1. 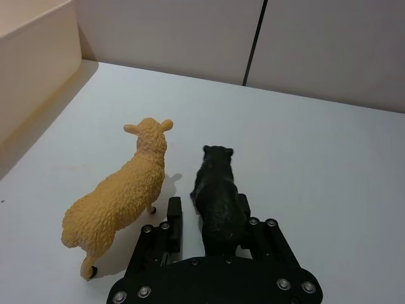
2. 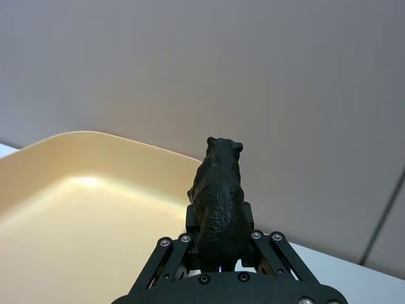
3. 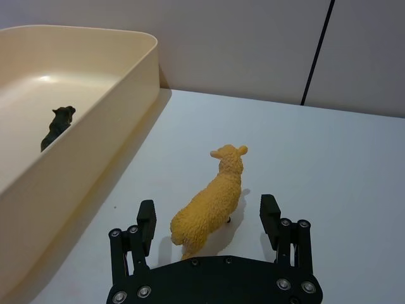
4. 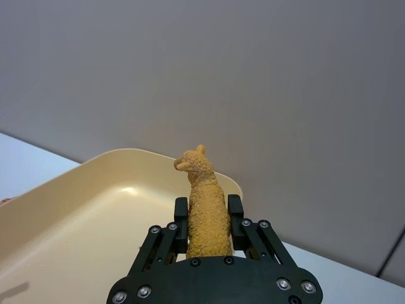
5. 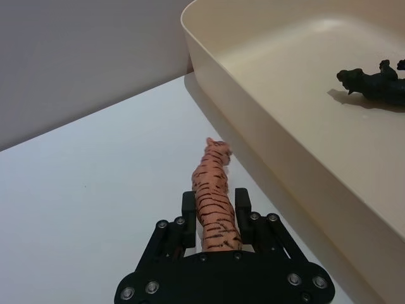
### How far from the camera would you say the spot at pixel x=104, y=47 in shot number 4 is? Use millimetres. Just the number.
373

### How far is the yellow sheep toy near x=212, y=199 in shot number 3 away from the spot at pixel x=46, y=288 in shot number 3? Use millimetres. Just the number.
136

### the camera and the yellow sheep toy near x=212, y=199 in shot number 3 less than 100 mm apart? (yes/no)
no

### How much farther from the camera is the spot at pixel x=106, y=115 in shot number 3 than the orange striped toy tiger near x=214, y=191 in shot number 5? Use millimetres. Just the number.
63

